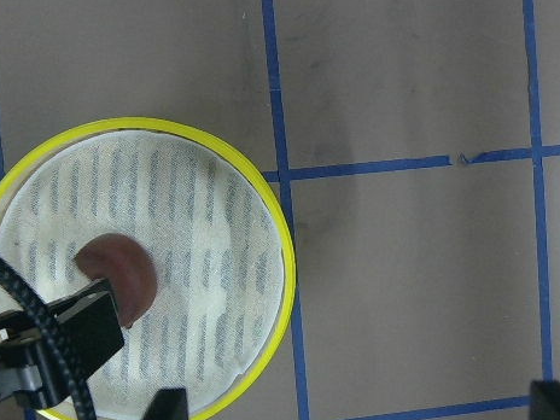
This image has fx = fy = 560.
Measured from the camera, the spot at <63, 122> is 0.49 meters away.
The estimated depth of the spot at <360, 269> from the camera is 0.52 meters.
From the camera's viewpoint, the closer of the spot at <538, 215> and the spot at <146, 350> is the spot at <146, 350>.
